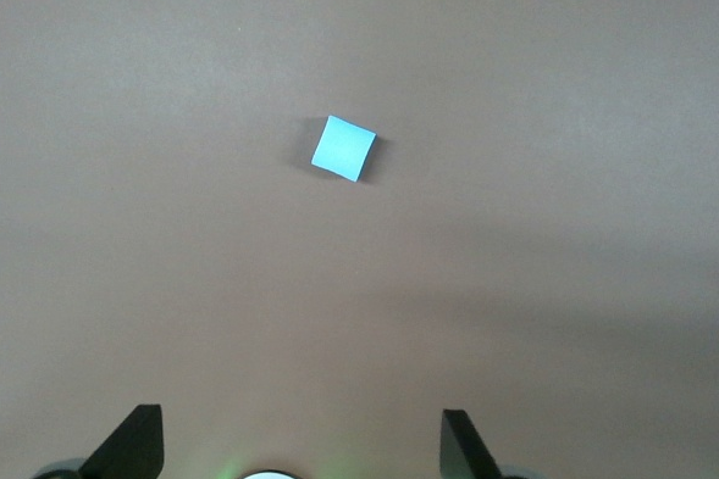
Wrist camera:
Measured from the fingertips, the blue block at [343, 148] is 17 in away.
